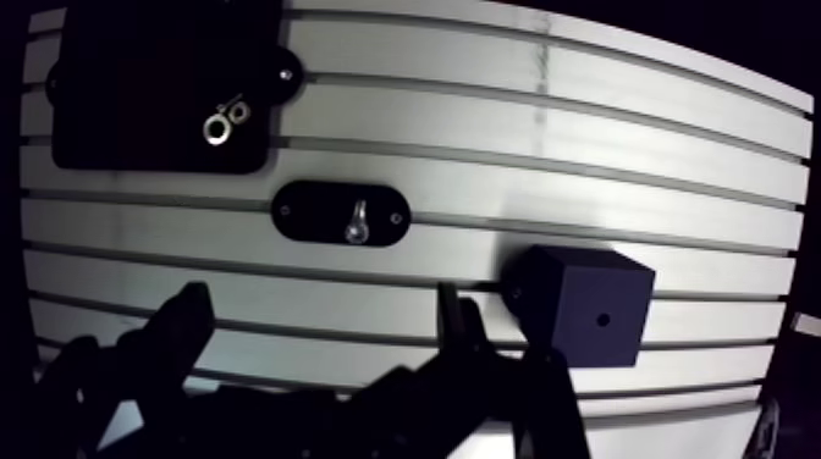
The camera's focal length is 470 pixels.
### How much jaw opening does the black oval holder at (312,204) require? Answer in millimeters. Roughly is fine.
44 mm.

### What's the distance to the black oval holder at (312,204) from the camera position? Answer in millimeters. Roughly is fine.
340 mm.

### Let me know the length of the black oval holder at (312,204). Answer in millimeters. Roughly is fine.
105 mm.

